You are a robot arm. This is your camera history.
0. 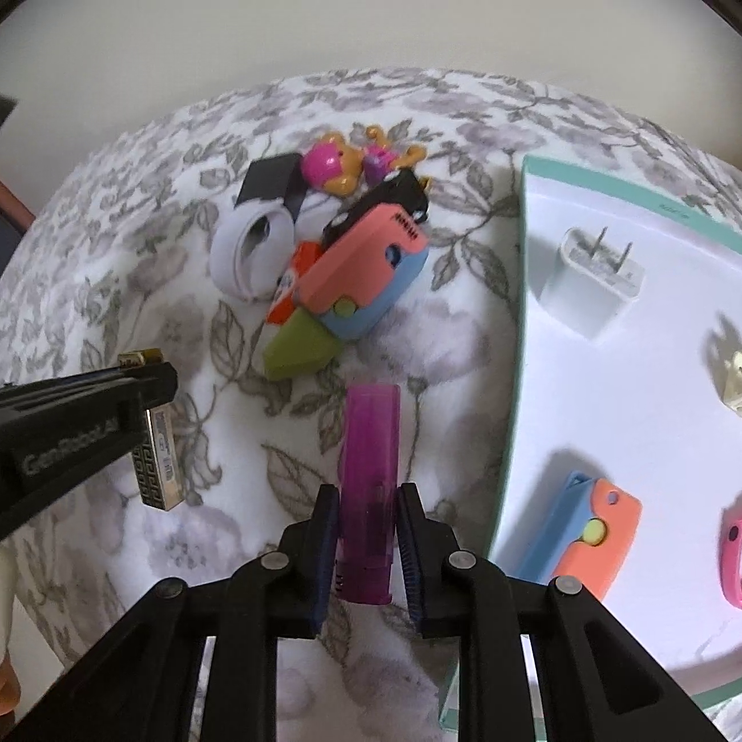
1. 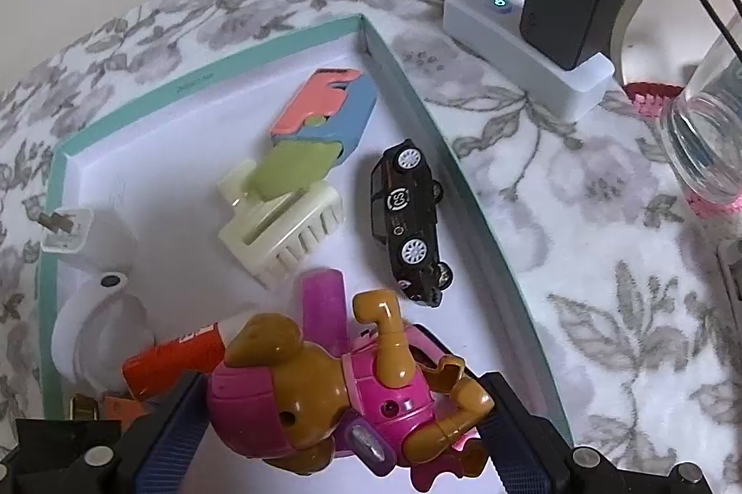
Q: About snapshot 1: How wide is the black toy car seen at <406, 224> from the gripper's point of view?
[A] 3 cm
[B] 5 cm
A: [A]
